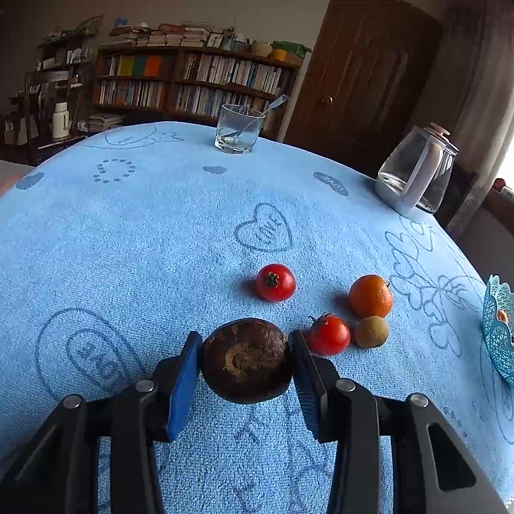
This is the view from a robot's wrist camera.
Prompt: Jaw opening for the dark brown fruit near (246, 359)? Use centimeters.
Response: around 3.8 centimeters

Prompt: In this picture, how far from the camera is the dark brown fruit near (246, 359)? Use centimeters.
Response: around 9.9 centimeters

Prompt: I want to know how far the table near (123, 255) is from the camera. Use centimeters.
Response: around 17.2 centimeters

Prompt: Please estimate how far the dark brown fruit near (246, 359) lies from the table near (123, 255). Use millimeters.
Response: around 125 millimeters

